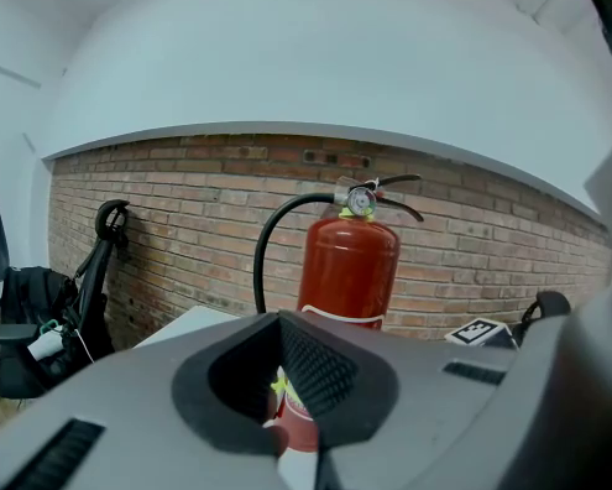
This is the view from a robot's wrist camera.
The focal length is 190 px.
- Depth estimate for the spot at pixel (125, 159), please. Answer in inches.
- approx. 24.9 inches
- Depth estimate for the brick wall at (193, 206), please. Answer in inches.
- approx. 25.4 inches
- Depth estimate for the spot at pixel (420, 327), please. Answer in inches.
- approx. 26.0 inches
- Depth estimate for the spot at pixel (218, 191), please. Answer in inches.
- approx. 25.0 inches
- Depth estimate for the spot at pixel (241, 64), please. Answer in inches.
- approx. 16.7 inches
- Depth estimate for the spot at pixel (427, 311), please. Answer in inches.
- approx. 25.7 inches
